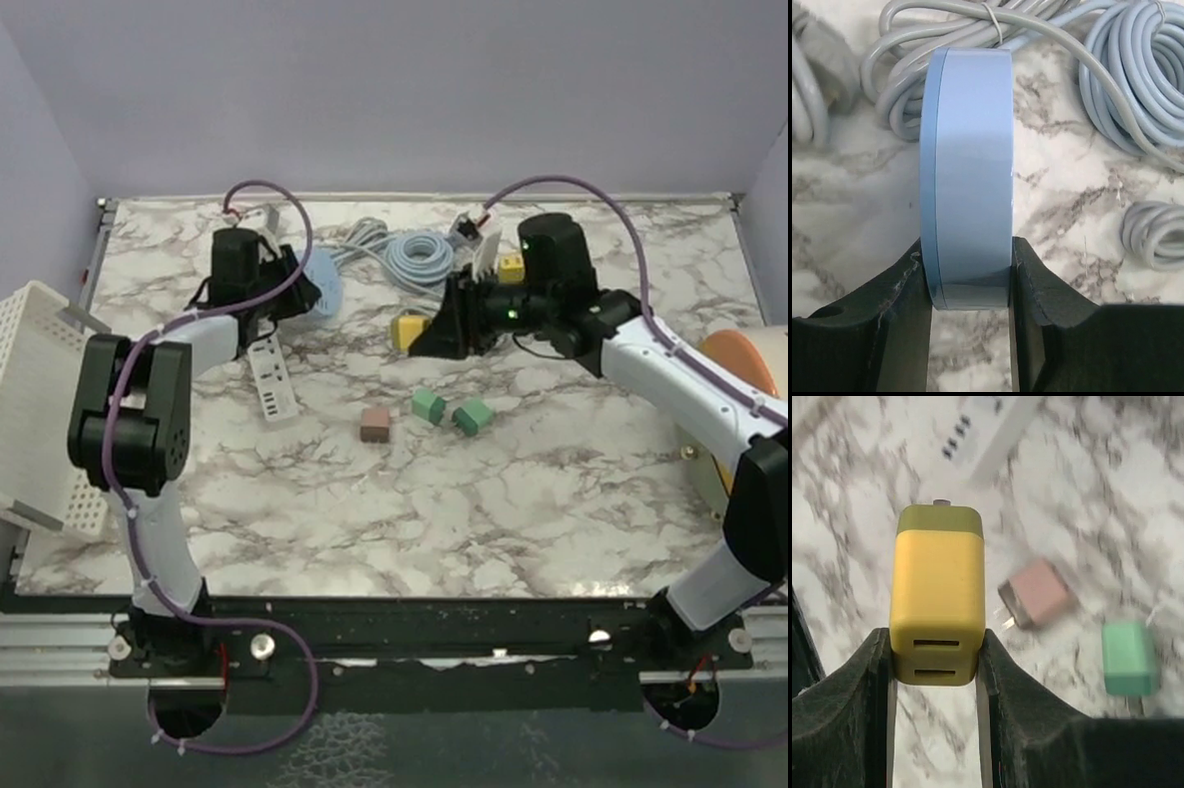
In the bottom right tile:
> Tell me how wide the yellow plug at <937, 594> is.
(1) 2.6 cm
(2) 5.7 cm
1
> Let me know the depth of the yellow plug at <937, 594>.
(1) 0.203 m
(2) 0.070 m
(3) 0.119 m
3
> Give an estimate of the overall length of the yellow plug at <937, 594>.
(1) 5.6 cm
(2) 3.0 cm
1
